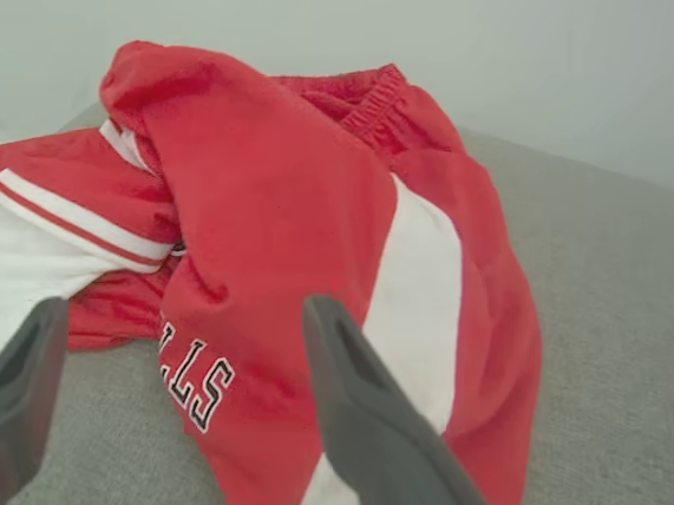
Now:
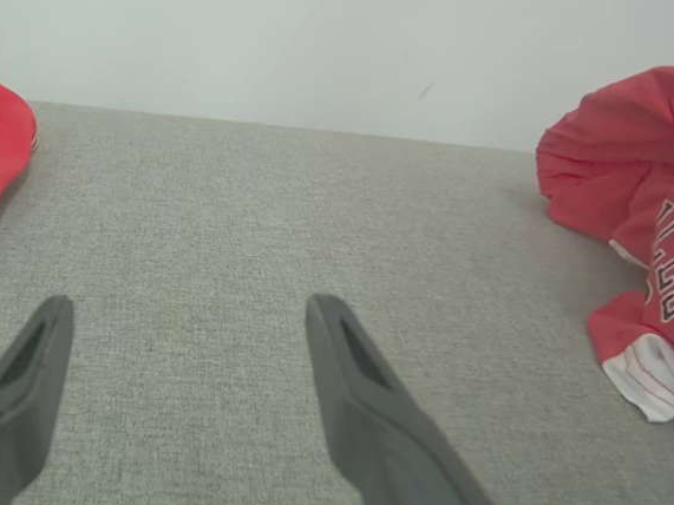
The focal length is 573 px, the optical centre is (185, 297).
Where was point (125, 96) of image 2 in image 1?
[485, 110]
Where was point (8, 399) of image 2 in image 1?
on the gripper
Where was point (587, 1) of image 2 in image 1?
out of view
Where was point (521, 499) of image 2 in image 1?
out of view
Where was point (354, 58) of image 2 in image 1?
out of view
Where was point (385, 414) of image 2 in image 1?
on the gripper
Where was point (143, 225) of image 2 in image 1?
[577, 318]
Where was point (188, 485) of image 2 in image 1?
out of view
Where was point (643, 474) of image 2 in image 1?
out of view
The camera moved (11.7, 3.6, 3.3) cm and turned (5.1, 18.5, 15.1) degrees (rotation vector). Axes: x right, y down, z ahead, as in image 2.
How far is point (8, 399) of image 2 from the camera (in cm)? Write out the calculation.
In image 1: it moves with the camera, so can't triangulate
Depth ≈ 8.2 cm
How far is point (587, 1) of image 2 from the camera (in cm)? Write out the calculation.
In image 1: out of view, so can't triangulate
Depth ≈ 56.3 cm
